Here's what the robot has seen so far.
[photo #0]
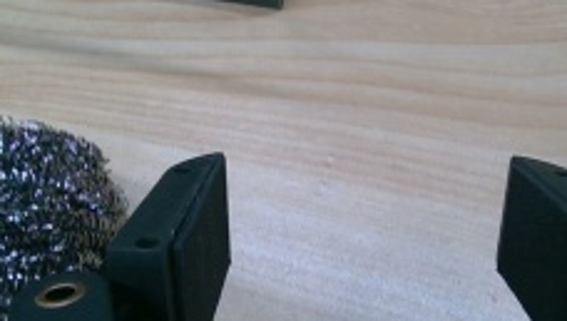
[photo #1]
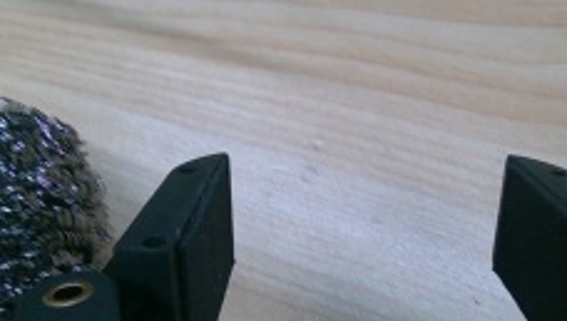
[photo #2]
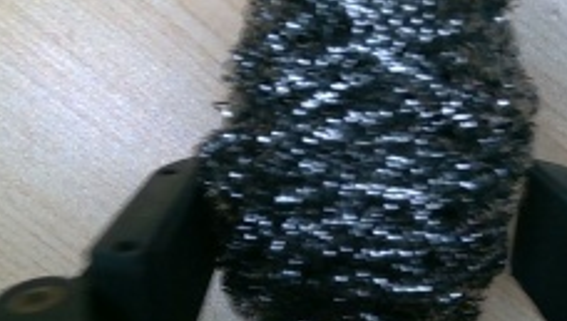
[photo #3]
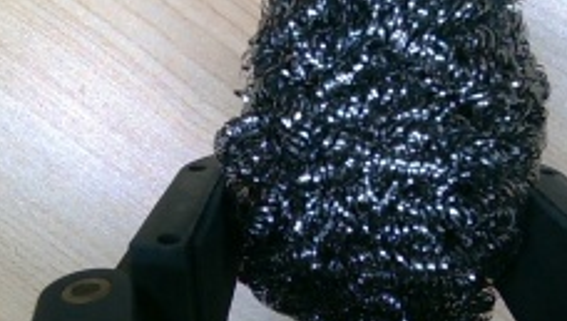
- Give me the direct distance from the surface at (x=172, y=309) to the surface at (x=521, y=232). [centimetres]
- I get 5 centimetres.
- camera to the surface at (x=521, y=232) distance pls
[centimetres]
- Maybe 8 centimetres.
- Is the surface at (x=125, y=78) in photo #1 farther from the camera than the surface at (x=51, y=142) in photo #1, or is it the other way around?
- My answer is the surface at (x=125, y=78) in photo #1.
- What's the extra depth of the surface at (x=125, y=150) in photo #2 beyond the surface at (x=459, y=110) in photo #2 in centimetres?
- The surface at (x=125, y=150) in photo #2 is farther by 6 centimetres.
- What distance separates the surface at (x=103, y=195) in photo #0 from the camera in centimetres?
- The depth is 12 centimetres.
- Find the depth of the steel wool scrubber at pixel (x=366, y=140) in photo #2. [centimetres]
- I'd estimate 6 centimetres.
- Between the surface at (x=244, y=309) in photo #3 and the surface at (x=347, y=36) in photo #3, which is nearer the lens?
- The surface at (x=347, y=36) in photo #3 is nearer.
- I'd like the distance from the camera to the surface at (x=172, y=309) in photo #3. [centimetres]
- I'd say 7 centimetres.
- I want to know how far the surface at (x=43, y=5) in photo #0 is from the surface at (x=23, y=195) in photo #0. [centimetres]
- Straight line: 15 centimetres.
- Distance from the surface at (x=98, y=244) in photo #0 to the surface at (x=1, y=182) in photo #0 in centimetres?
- Approximately 2 centimetres.
